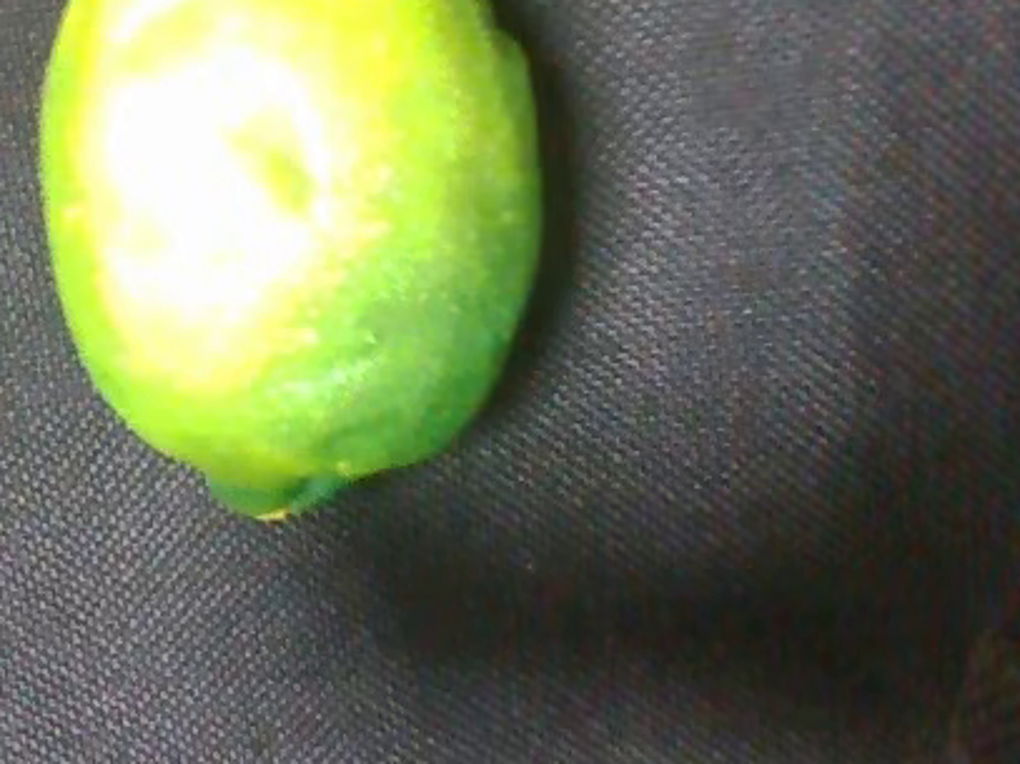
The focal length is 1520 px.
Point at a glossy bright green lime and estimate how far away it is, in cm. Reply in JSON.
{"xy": [294, 181], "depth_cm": 17.2}
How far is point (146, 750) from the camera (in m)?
0.249
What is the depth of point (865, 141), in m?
0.222
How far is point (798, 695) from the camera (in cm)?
24.0
